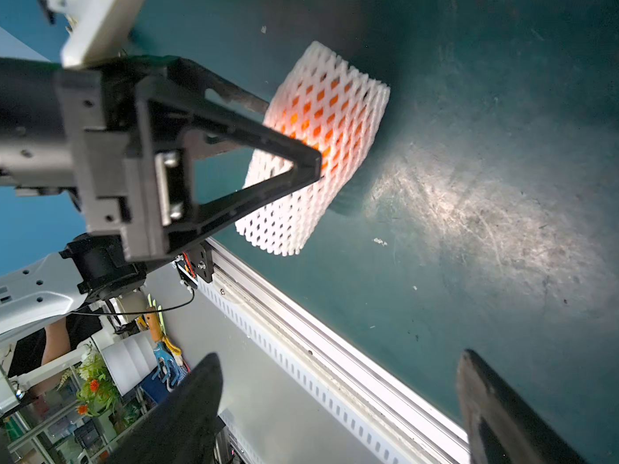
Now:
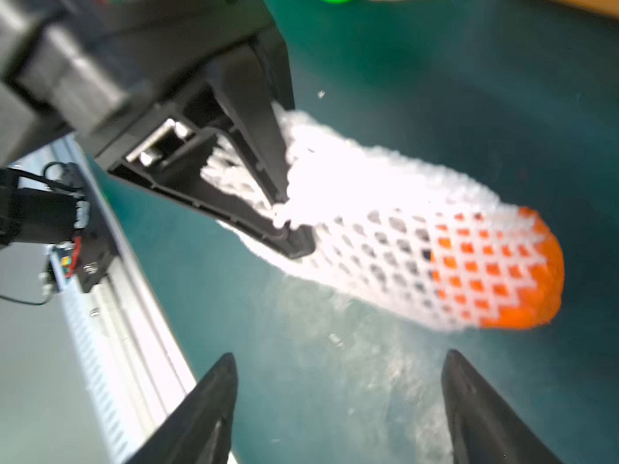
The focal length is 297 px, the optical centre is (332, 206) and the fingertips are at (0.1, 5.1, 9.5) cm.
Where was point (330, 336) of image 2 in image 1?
[374, 240]
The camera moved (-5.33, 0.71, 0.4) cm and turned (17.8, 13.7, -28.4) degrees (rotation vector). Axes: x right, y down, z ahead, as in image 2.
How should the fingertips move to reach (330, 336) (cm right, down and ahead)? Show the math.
Match in image 1: (374, 240)
Lens distortion: small
Corrected for the turn = (374, 240) rotated by (-17.8, -13.7, 28.4) degrees = (258, 337)
Shift in x = 258 - 330 = -72 px
Pixels from centre = 258 - 332 = -74 px
Depth = (focal length · move right - pixels from centre · move ahead) / shift = (297 · (-5.33) - (-74) · 0.4) / (-72) = (-1583.01 - (-29.6)) / (-72) = -1553.41 / (-72) = 21.6 cm
Right of the camera ≈ -0.2 cm
Down from the camera ≈ 8.8 cm
From the fingertips = (right, down, depth) - fingertips = (-0.2, 8.8, 21.6) - (0.1, 5.1, 9.5) = (-0.3, 3.7, 12.1) cm
Between the fingers? no
